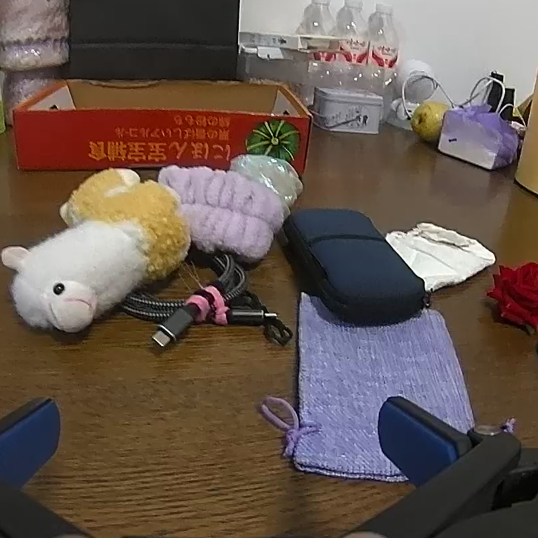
Prompt: Imagine a barrier running down the right edge of the frame. Which would be nearer to it sideways, the plush toy at [127, 238] or the lilac pouch at [350, 368]? Format: JSON
Response: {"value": "the lilac pouch"}

Prompt: Seen from the camera, in which direction would pushing the lilac pouch at [350, 368] sideways never bring it nearer to the plush toy at [127, 238]: right or left? Format: JSON
Response: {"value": "right"}

Prompt: Which side should I shove the red box at [78, 123] from, left or right, so it slides out of the frame across the more distant side edge? Format: JSON
Response: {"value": "left"}

